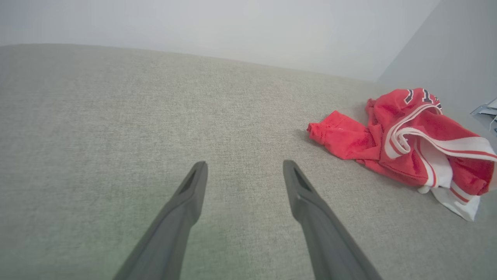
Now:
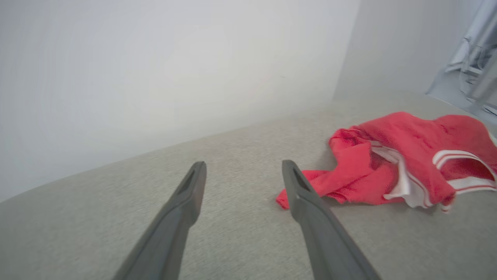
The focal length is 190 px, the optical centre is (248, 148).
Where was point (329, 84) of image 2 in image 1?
[374, 61]
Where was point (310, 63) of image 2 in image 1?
[367, 27]
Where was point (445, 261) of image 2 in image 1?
[456, 242]
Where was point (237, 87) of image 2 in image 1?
[284, 22]
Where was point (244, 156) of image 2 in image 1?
[279, 86]
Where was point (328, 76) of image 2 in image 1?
[377, 51]
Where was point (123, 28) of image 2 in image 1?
out of view
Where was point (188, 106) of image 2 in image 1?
[226, 23]
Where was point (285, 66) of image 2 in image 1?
[342, 19]
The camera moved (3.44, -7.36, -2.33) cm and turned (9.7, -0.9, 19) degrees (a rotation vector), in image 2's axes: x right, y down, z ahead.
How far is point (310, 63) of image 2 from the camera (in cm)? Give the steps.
Match in image 1: (367, 27)
Lens distortion: too large to triangulate
Depth by eye ≈ 59.7 cm
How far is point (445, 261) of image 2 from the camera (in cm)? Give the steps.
Match in image 1: (456, 242)
Lens distortion: too large to triangulate
Depth by eye ≈ 20.1 cm
